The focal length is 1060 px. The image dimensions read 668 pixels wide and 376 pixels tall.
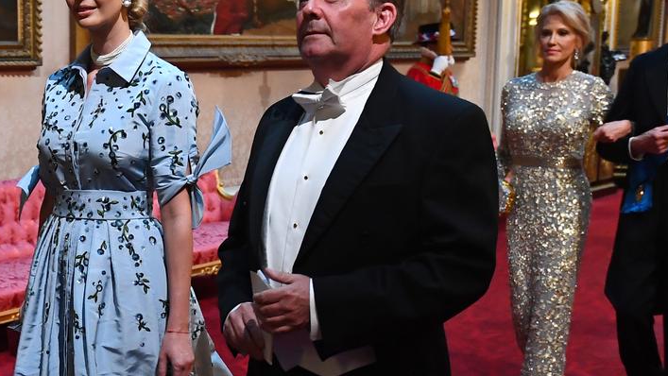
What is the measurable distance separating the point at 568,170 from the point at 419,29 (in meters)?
5.13

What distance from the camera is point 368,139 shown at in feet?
7.06

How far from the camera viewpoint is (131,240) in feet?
9.11

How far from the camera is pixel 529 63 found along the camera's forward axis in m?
11.4

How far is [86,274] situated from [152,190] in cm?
28

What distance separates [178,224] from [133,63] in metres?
0.44

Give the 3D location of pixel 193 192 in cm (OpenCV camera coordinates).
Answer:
(-38, 1, 284)

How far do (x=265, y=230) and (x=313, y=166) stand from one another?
0.19 m

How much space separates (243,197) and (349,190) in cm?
41

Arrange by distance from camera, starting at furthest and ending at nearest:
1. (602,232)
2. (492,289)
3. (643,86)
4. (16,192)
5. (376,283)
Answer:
(602,232), (492,289), (16,192), (643,86), (376,283)

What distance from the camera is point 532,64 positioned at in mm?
11463

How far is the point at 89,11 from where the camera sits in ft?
8.85

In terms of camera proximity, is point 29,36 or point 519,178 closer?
point 519,178

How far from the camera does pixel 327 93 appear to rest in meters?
2.20

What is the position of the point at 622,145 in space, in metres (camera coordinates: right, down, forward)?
(1.19, -0.18, 4.43)

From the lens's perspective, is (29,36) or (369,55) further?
(29,36)

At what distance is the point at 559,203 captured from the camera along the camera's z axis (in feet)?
15.2

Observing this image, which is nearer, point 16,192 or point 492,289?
point 16,192

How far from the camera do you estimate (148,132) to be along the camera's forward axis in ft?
9.03

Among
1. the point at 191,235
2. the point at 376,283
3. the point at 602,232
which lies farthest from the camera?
the point at 602,232

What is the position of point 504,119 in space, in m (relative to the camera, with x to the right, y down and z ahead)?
(0.77, -0.31, 4.79)

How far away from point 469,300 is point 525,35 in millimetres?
9567

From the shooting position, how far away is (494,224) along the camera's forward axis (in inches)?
88.0
